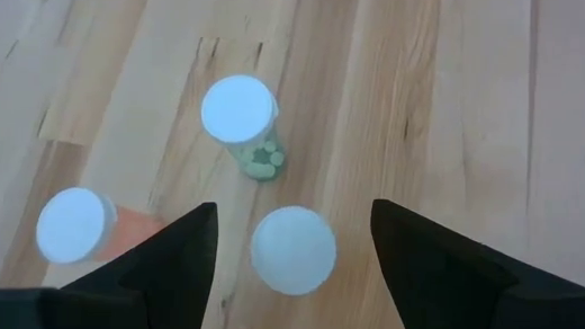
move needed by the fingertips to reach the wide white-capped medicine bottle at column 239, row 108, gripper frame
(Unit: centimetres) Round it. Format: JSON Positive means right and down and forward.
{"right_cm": -2, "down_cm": -3, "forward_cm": 3}
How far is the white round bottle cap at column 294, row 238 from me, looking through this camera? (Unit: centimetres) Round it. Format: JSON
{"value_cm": 11}
